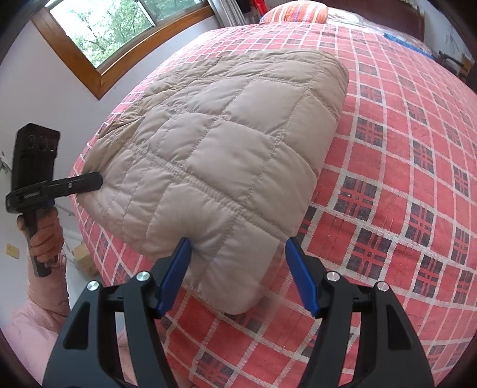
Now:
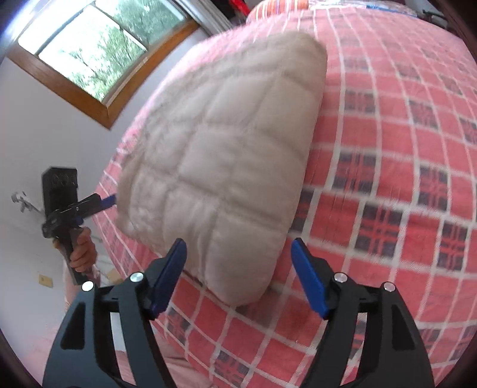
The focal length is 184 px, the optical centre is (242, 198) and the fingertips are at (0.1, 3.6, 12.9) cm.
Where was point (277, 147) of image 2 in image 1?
[300, 162]
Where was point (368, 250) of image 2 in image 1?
[358, 270]
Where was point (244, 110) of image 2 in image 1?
[272, 117]
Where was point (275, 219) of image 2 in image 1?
[286, 232]
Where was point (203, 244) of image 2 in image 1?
[212, 246]
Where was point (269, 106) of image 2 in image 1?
[297, 119]
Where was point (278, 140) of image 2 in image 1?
[301, 155]
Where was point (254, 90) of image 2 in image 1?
[284, 100]
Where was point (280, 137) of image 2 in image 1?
[303, 152]
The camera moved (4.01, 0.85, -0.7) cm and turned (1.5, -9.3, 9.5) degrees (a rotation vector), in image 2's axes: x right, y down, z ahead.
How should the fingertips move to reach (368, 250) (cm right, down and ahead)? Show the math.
Same point in image 1: (358, 270)
Lens distortion: too large to triangulate
Depth ~ 14.0 cm
Right of the camera ~ 12.1 cm
Down from the camera ~ 5.0 cm
From the fingertips = (right, down, depth) - fingertips = (12.1, 5.0, 14.0) - (0.1, 3.6, 12.9) = (12.0, 1.4, 1.1) cm
Between the fingers? no
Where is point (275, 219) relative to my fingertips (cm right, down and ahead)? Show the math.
Same point in image 1: (286, 232)
Lens distortion: small
Corrected for the turn = (286, 232) rotated by (-1.5, 9.3, -9.5) degrees = (325, 228)
Disparity in x = 325 - 275 = 50 px
Pixels from centre = 325 - 242 = 83 px
Depth = (focal length * move right - pixels from centre * move ahead) / disparity = (184 * 4.01 - 83 * (-0.7)) / 50 = (737.84 - (-58.1)) / 50 = 795.94 / 50 = 15.9 cm
Right of the camera = (x - centre x) * depth / focal length = (275 - 242) * 15.9 / 184 = 2.9 cm
Down from the camera = (y - centre y) * depth / focal length = (219 - 198) * 15.9 / 184 = 1.8 cm
From the fingertips = (right, down, depth) - fingertips = (2.9, 1.8, 15.9) - (0.1, 3.6, 12.9) = (2.8, -1.8, 3.0) cm
Between the fingers? no
